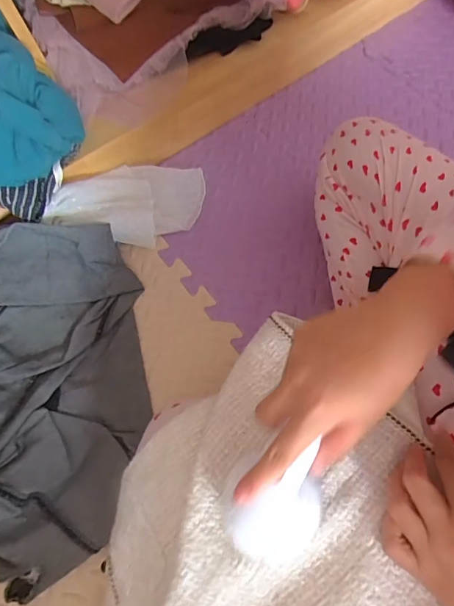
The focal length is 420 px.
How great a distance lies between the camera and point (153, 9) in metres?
0.658

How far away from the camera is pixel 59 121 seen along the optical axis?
59.4 cm

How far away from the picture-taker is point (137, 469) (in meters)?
0.441

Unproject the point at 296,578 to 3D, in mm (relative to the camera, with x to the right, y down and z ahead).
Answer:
(60, 218, 353)

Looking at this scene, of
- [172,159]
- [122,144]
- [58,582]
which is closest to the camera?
[58,582]

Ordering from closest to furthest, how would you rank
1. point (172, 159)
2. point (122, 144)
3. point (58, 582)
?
point (58, 582) → point (122, 144) → point (172, 159)

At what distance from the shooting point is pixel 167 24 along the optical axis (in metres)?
0.685

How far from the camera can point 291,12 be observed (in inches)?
28.09

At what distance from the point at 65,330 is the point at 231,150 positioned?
41.7cm

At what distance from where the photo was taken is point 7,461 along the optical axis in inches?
21.51

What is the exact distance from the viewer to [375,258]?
1.689 ft

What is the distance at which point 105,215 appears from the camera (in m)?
0.667

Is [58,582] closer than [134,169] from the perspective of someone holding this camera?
Yes

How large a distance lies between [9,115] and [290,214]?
41.5cm

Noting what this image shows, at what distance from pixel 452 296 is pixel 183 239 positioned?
0.488 meters

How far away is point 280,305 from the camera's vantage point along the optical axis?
2.085 feet

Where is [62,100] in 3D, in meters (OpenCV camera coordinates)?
(-0.227, -0.294, 0.601)

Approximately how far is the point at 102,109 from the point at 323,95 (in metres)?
0.415

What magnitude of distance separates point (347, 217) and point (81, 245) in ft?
1.260

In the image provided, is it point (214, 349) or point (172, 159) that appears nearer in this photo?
point (214, 349)

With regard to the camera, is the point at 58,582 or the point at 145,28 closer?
the point at 58,582

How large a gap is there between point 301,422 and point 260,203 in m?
0.505

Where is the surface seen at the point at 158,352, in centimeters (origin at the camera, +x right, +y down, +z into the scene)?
(-9.2, 6.3, 62.1)
